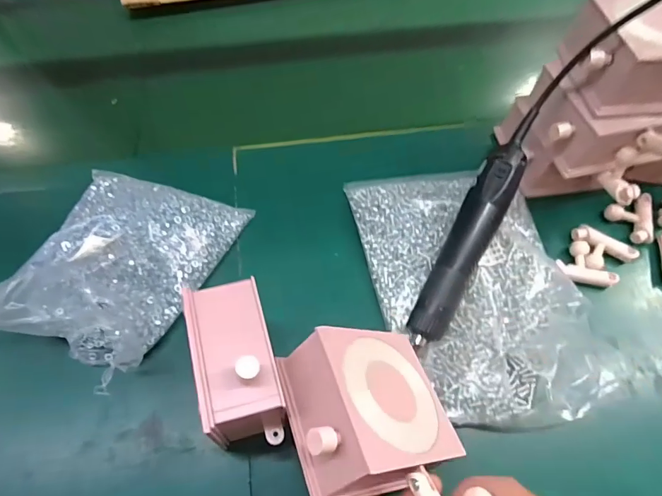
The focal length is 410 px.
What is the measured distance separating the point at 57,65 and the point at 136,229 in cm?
41.9

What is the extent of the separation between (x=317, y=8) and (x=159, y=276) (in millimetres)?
669

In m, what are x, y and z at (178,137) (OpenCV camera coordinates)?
(-0.213, -0.153, 0.569)

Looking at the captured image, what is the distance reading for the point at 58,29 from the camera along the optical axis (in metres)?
0.677

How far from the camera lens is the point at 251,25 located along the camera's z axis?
0.814 meters

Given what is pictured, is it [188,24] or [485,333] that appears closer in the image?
[485,333]

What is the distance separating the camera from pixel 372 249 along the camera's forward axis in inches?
17.39

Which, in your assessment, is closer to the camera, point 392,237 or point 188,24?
point 392,237

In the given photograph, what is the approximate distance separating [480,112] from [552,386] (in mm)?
419

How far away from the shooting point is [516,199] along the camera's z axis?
0.470 metres

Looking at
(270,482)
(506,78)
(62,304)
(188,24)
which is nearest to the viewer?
(270,482)

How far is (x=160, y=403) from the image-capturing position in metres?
0.367

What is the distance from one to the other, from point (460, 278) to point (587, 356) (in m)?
0.135

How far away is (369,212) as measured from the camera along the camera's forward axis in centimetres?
45.7

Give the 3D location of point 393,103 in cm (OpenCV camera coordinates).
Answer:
(9.6, -22.4, 66.5)

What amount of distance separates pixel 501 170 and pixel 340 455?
0.288 m

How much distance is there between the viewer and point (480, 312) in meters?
0.394

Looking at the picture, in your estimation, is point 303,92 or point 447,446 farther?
point 303,92

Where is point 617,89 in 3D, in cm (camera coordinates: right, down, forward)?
(24.5, -13.5, 38.2)

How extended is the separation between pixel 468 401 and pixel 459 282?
106 mm

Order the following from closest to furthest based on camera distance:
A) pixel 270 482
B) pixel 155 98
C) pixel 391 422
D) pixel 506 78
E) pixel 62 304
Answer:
pixel 391 422
pixel 270 482
pixel 62 304
pixel 155 98
pixel 506 78

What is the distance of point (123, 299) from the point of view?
0.387 metres

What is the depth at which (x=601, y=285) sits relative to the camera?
0.430 meters
